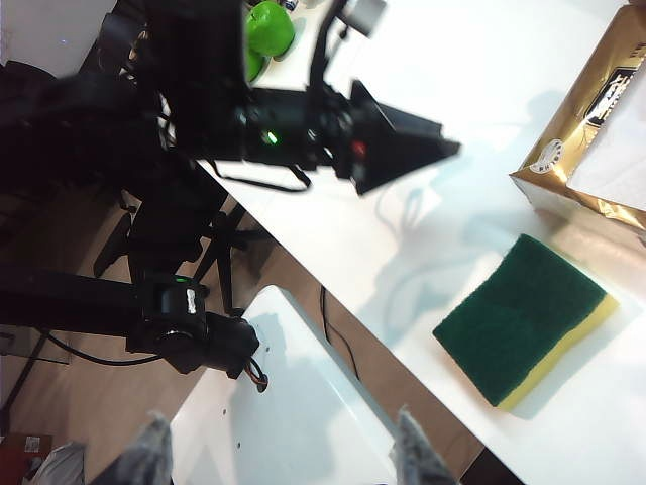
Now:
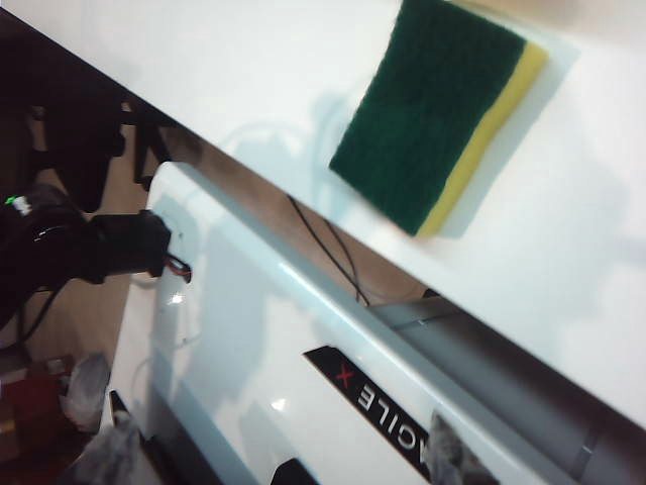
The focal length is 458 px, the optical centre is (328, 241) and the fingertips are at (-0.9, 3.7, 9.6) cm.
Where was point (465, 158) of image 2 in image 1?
[547, 358]
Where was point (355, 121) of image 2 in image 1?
[462, 306]
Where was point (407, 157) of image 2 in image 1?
[500, 344]
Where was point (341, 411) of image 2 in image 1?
out of view
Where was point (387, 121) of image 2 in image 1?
[488, 314]
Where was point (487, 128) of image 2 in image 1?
[566, 342]
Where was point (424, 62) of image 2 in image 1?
[527, 282]
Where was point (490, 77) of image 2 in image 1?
[575, 308]
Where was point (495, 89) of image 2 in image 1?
[579, 318]
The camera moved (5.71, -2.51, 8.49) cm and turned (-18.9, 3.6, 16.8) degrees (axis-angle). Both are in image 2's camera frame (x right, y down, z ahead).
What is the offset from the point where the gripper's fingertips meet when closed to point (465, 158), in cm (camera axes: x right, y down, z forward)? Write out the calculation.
Same point in image 1: (547, 358)
Lens distortion: small
Without the rotation = (547, 358) rotated by (18.9, -3.6, -16.8) degrees = (513, 144)
Shift in x = 513 - 465 = 48 px
Pixels from centre = 513 - 328 = 185 px
Depth = (focal length * move right - pixels from centre * move ahead) / shift = (458 * 5.71 - 185 * 8.49) / 48 = (2615.18 - 1570.65) / 48 = 1044.53 / 48 = 21.8 cm
Right of the camera = (x - centre x) * depth / focal length = (465 - 328) * 21.8 / 458 = 6.5 cm
Down from the camera = (y - centre y) * depth / focal length = (158 - 241) * 21.8 / 458 = -4.0 cm
From the fingertips = (right, down, depth) - fingertips = (6.5, -4.0, 21.8) - (-0.9, 3.7, 9.6) = (7.4, -7.7, 12.2) cm
Between the fingers? no
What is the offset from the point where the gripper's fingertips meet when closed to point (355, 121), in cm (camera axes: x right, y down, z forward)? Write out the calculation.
Same point in image 1: (462, 306)
Lens distortion: small
Without the rotation = (462, 306) rotated by (18.9, -3.6, -16.8) degrees = (425, 118)
Shift in x = 425 - 355 = 70 px
Pixels from centre = 425 - 328 = 97 px
Depth = (focal length * move right - pixels from centre * move ahead) / shift = (458 * 5.71 - 97 * 8.49) / 70 = (2615.18 - 823.53) / 70 = 1791.65 / 70 = 25.6 cm
Right of the camera = (x - centre x) * depth / focal length = (355 - 328) * 25.6 / 458 = 1.5 cm
Down from the camera = (y - centre y) * depth / focal length = (121 - 241) * 25.6 / 458 = -6.7 cm
From the fingertips = (right, down, depth) - fingertips = (1.5, -6.7, 25.6) - (-0.9, 3.7, 9.6) = (2.4, -10.4, 16.0) cm
Between the fingers? no
